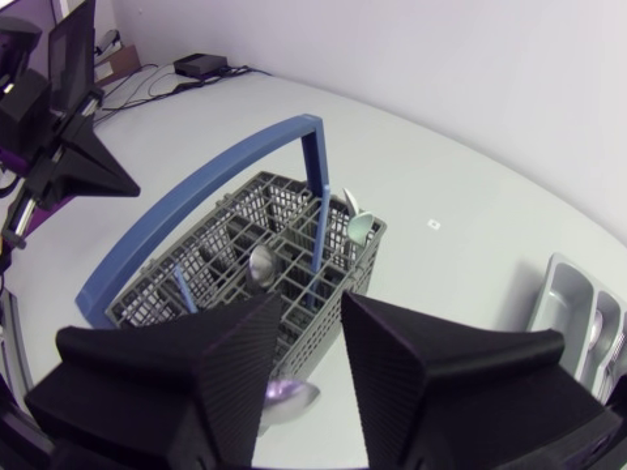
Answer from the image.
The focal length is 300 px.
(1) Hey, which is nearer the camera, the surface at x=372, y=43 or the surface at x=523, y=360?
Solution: The surface at x=523, y=360.
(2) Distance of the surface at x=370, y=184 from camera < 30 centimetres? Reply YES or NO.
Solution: NO.
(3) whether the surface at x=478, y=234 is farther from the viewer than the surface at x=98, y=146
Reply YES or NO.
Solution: YES.
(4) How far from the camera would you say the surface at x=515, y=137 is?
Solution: 47.5 centimetres.
